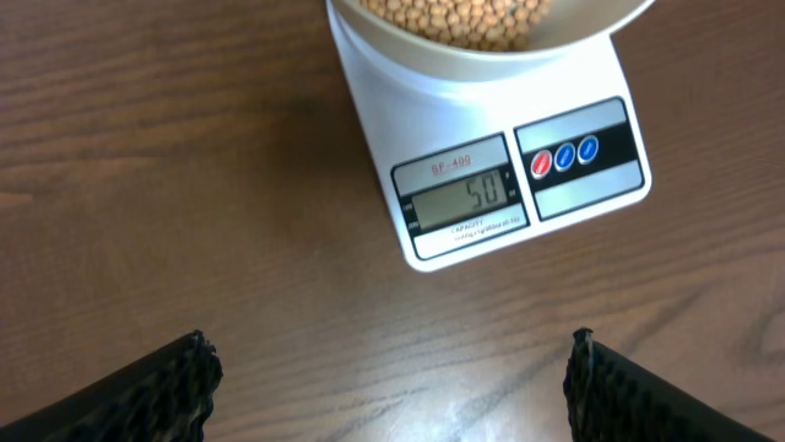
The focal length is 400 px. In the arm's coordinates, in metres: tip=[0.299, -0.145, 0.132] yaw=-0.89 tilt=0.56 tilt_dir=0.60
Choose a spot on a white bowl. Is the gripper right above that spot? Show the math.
White bowl: at (448, 60)
Where the gripper would land: (381, 303)
Gap right in the picture ≈ 0.022 m
Gap up in the picture ≈ 0.099 m
Picture right, in the arm's axes = (cos(yaw), sin(yaw)) = (cos(-0.89), sin(-0.89)) = (0.629, -0.777)
Picture up, in the arm's axes = (-sin(yaw), cos(yaw)) = (0.777, 0.629)
Move = gap right · picture right + gap up · picture up = 0.022 · (0.629, -0.777) + 0.099 · (0.777, 0.629) = (0.091, 0.045) m
Target = tip + move = (0.299, -0.145) + (0.091, 0.045) = (0.390, -0.100) m
Distance to move = √(0.091² + 0.045²) = 0.102 m
Lined up (within 0.02 m)? 0.102 ≥ 0.02, so no
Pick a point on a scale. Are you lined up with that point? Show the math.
Scale: at (508, 155)
Where the gripper would land: (381, 303)
Gap right in the picture ≈ 0.069 m
Gap up in the picture ≈ 0.083 m
Picture right, in the arm's axes = (cos(yaw), sin(yaw)) = (cos(-0.89), sin(-0.89)) = (0.629, -0.777)
Picture up, in the arm's axes = (-sin(yaw), cos(yaw)) = (0.777, 0.629)
Move = gap right · picture right + gap up · picture up = 0.069 · (0.629, -0.777) + 0.083 · (0.777, 0.629) = (0.108, -0.001) m
Target = tip + move = (0.299, -0.145) + (0.108, -0.001) = (0.407, -0.146) m
Distance to move = √(0.108² + (-0.001)²) = 0.108 m
Lined up (within 0.02 m)? 0.108 ≥ 0.02, so no
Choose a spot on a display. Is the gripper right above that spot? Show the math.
Display: at (464, 198)
Where the gripper would land: (381, 303)
Gap right in the picture ≈ 0.044 m
Gap up in the picture ≈ 0.059 m
Picture right, in the arm's axes = (cos(yaw), sin(yaw)) = (cos(-0.89), sin(-0.89)) = (0.629, -0.777)
Picture up, in the arm's axes = (-sin(yaw), cos(yaw)) = (0.777, 0.629)
Move = gap right · picture right + gap up · picture up = 0.044 · (0.629, -0.777) + 0.059 · (0.777, 0.629) = (0.074, 0.003) m
Target = tip + move = (0.299, -0.145) + (0.074, 0.003) = (0.373, -0.142) m
Distance to move = √(0.074² + 0.003²) = 0.074 m
Lined up (within 0.02 m)? 0.074 ≥ 0.02, so no
